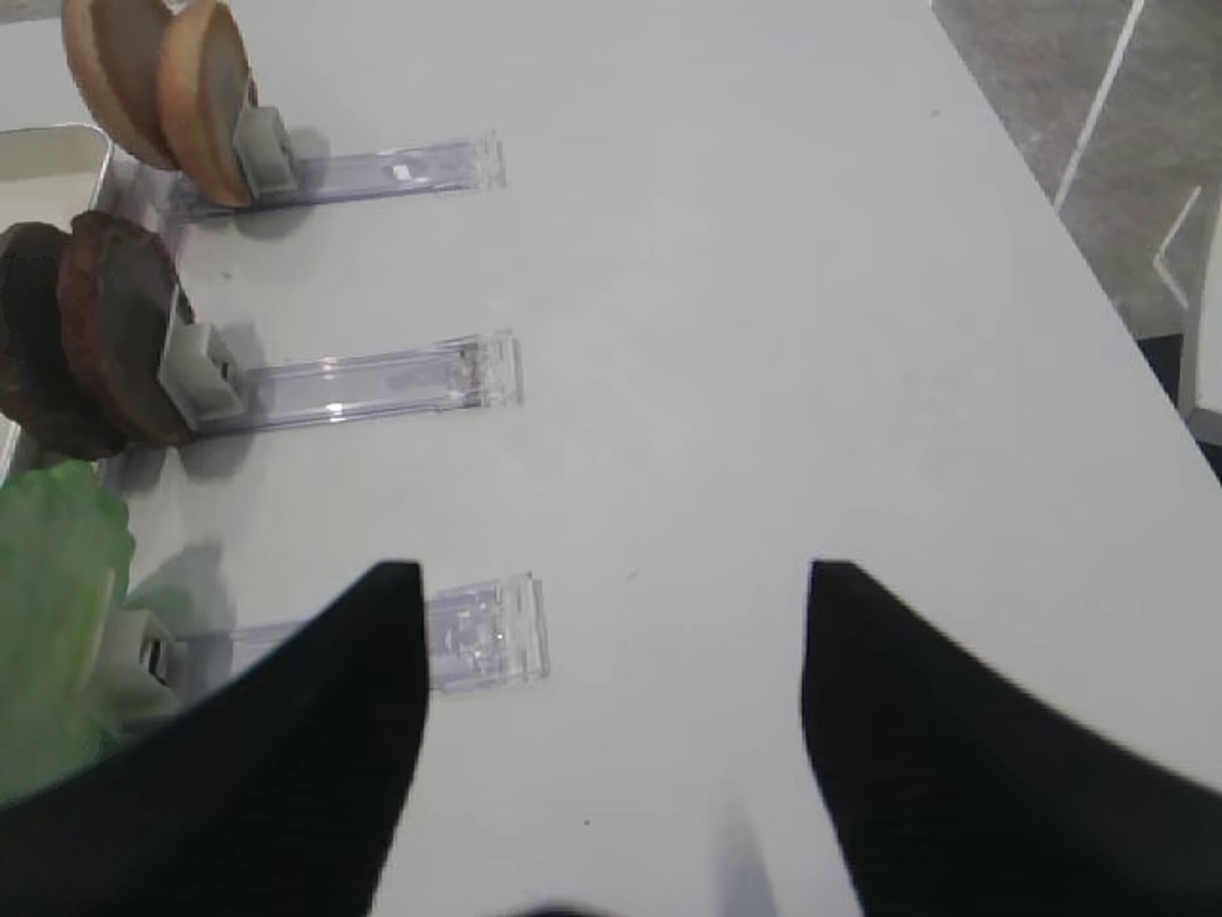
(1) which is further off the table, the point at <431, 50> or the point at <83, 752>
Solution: the point at <83, 752>
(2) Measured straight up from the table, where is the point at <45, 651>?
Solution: 6.6 cm
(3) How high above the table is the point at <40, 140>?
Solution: 2.2 cm
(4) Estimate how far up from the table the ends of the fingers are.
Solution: 20.5 cm
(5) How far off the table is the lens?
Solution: 31.9 cm
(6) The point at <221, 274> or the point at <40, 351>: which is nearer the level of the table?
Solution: the point at <221, 274>
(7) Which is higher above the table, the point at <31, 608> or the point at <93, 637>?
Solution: the point at <31, 608>
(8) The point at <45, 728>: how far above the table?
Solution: 5.7 cm
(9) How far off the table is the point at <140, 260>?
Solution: 6.9 cm
